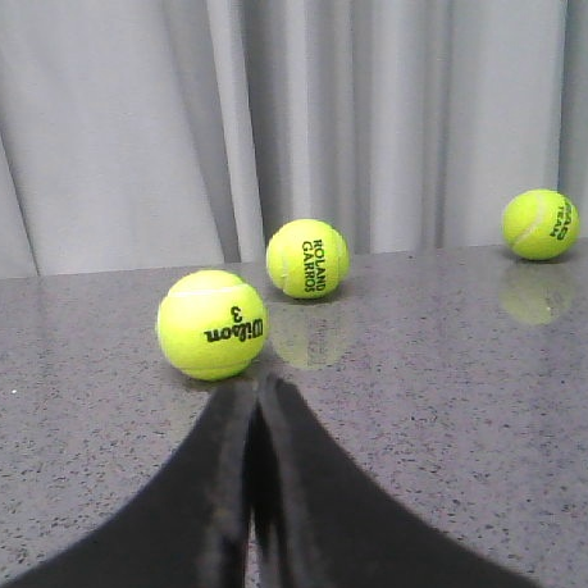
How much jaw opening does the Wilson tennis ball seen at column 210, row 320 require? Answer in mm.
Best guess: 66 millimeters.

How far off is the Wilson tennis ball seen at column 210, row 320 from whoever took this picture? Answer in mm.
Its depth is about 361 millimeters.

